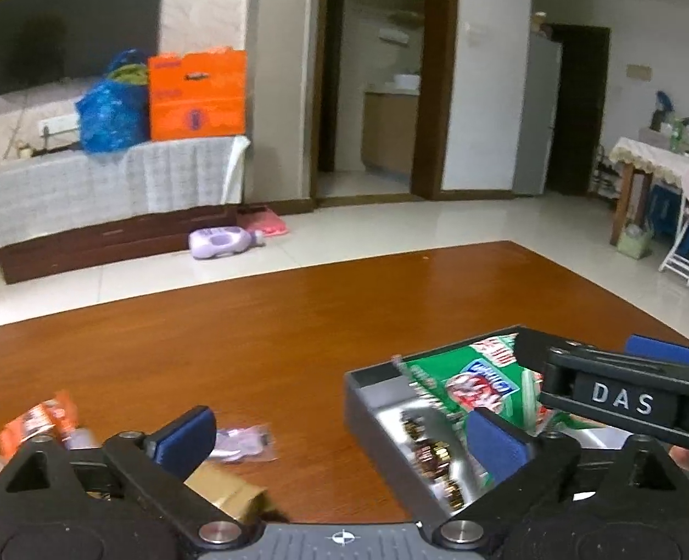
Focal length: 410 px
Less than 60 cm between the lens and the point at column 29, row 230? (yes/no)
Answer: No.
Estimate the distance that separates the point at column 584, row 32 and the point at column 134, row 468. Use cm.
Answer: Around 527 cm.
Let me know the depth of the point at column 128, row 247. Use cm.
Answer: Around 170 cm.
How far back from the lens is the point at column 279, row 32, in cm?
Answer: Around 197 cm.
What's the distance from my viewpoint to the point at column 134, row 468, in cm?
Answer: Around 7 cm.
